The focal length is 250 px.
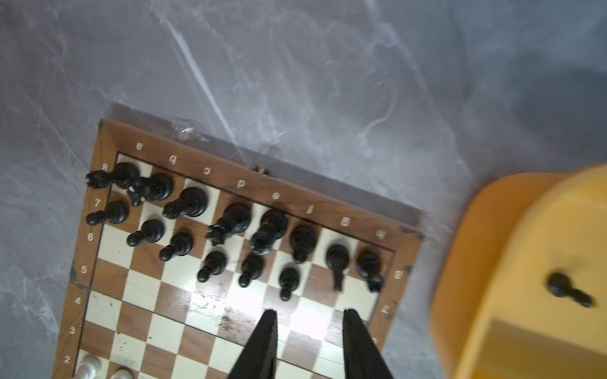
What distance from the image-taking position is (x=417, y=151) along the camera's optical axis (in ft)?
0.580

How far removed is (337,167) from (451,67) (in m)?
0.101

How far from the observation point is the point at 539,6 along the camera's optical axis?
0.156 metres

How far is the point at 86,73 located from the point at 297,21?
0.163 meters

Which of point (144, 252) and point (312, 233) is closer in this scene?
point (312, 233)

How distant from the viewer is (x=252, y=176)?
0.573 ft

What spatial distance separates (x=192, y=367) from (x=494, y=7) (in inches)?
12.82

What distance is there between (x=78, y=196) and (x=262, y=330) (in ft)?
0.694

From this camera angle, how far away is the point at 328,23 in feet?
0.554

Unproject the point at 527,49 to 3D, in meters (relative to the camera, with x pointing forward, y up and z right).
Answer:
(0.161, 0.088, 0.150)

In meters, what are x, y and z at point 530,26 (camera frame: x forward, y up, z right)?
(0.158, 0.102, 0.151)

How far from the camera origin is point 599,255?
0.173 meters

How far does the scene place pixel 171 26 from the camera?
0.585ft

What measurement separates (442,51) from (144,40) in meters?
0.212

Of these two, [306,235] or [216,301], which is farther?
[216,301]

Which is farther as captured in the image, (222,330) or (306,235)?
(222,330)

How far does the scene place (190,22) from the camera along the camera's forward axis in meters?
0.177

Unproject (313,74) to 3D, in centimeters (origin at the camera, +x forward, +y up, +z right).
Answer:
(17.5, 7.7, 0.7)

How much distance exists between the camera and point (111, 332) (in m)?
0.203

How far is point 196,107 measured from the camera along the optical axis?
18.6 centimetres

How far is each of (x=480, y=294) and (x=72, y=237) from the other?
0.293 metres
